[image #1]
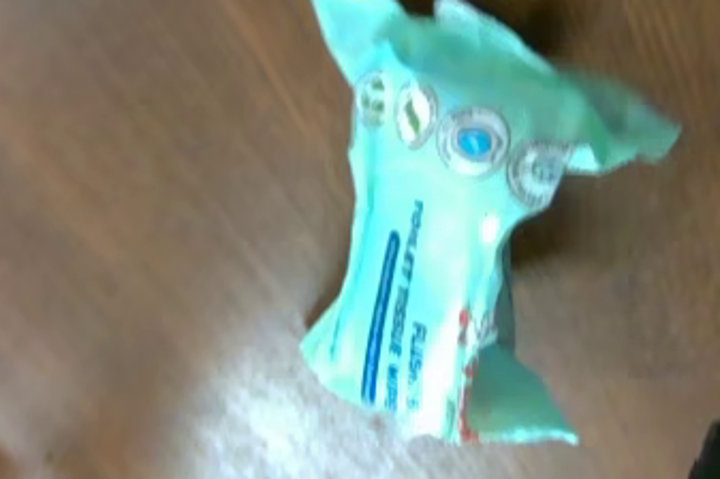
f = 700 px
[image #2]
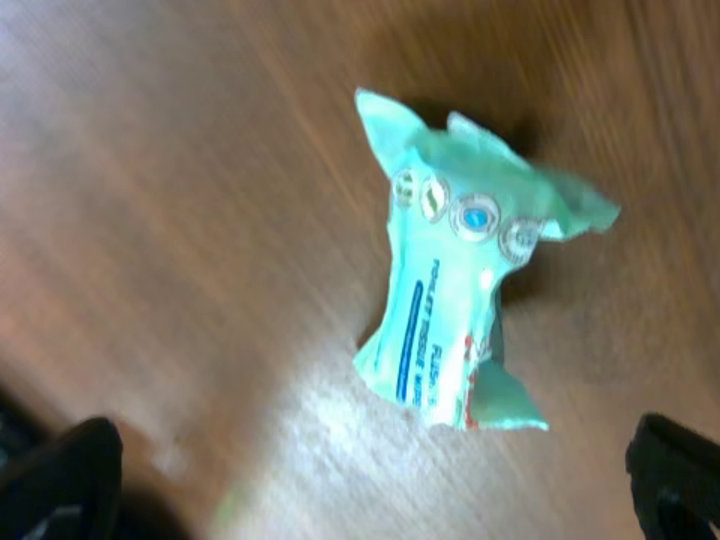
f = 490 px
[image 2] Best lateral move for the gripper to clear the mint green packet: left.
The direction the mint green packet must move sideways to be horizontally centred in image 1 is left.
